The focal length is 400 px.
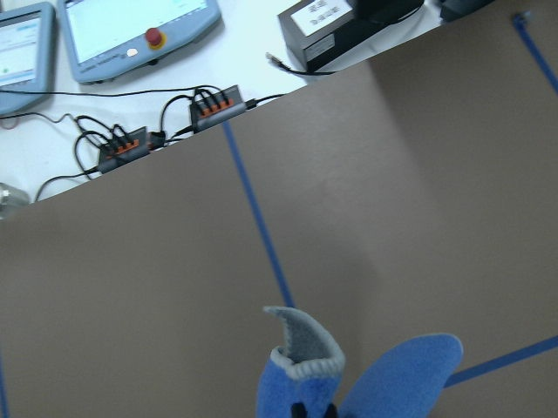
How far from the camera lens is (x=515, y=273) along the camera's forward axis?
0.45 m

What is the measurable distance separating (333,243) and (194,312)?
19.9cm

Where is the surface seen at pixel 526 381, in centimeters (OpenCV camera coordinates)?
(25.7, 18.3, 42.0)

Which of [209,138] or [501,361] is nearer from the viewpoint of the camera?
[501,361]

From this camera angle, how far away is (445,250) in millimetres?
472

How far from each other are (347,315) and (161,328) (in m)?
0.24

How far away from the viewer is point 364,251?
49.3cm

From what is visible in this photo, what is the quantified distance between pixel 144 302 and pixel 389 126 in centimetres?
40.0

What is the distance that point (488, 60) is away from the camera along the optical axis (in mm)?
524

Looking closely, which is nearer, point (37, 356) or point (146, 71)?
point (37, 356)

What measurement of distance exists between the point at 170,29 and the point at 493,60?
0.54 metres

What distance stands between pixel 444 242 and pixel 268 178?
0.24 m

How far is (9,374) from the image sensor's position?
0.56 metres

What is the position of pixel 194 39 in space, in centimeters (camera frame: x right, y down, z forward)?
(-15.8, -31.2, 74.7)

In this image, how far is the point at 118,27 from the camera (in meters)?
0.78

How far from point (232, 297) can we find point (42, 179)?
48.9 cm

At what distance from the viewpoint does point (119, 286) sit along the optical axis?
1.814ft

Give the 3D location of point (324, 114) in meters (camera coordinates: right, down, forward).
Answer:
(0.061, -0.128, 0.555)

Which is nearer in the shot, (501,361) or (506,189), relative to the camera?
(501,361)

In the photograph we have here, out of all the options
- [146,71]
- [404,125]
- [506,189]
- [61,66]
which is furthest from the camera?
[61,66]

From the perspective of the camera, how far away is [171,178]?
0.58 m

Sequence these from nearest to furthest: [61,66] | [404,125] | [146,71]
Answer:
1. [404,125]
2. [146,71]
3. [61,66]

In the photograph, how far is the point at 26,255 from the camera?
60.0cm
